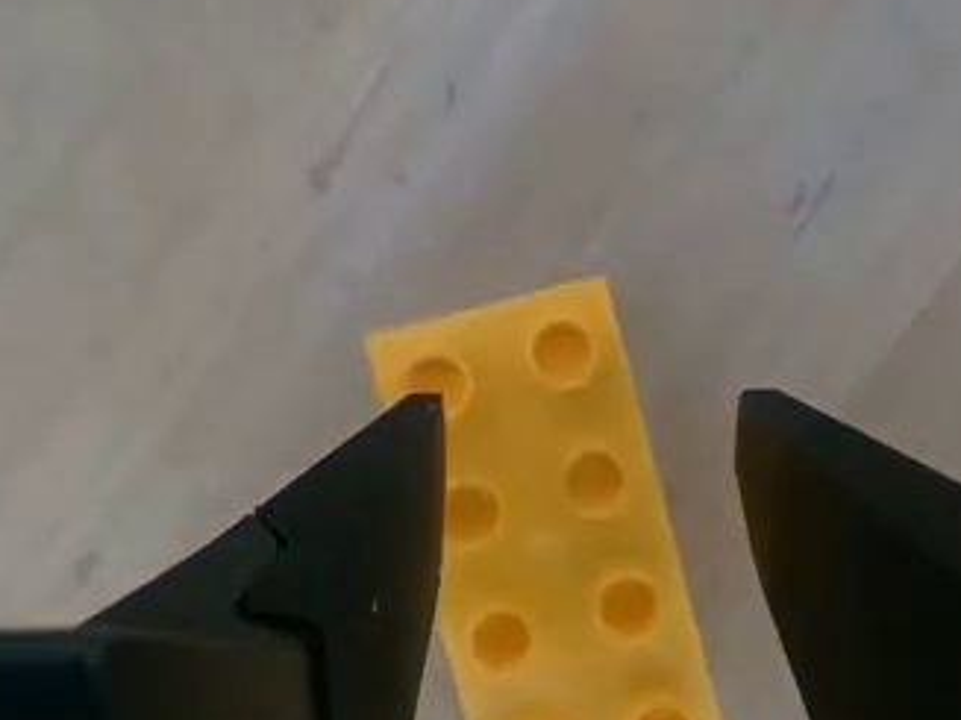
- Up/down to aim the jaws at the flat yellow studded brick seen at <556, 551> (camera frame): down
